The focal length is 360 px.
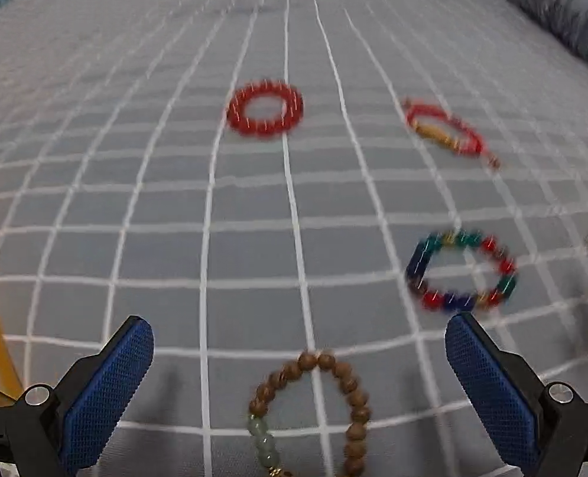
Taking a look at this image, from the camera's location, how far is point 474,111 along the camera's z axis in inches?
11.80

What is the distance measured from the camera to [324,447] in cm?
13.1

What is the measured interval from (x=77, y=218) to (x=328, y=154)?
0.172 m

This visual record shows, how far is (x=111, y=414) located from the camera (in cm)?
8.0

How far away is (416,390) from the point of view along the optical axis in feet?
0.477

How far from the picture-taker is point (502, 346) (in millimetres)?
157

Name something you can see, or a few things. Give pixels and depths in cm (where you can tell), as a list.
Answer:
- red cord bracelet (446, 127)
- grey checked bedsheet (183, 218): 20.5 cm
- red bead bracelet (266, 108)
- wooden-bead bracelet (310, 427)
- multicoloured bracelet (464, 271)

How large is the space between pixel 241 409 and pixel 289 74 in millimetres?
306

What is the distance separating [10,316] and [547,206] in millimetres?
358

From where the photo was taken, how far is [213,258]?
18.8 cm

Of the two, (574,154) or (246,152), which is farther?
(574,154)

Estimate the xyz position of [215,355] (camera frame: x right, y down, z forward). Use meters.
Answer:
(-0.035, 0.053, 0.156)

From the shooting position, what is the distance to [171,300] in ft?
0.562

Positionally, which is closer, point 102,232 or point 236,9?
point 102,232

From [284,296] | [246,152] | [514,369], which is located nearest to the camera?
[514,369]

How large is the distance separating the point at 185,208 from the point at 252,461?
0.144 metres

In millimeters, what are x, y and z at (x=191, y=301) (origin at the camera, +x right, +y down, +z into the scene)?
(-50, 31, 172)

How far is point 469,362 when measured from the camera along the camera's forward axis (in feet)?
0.311
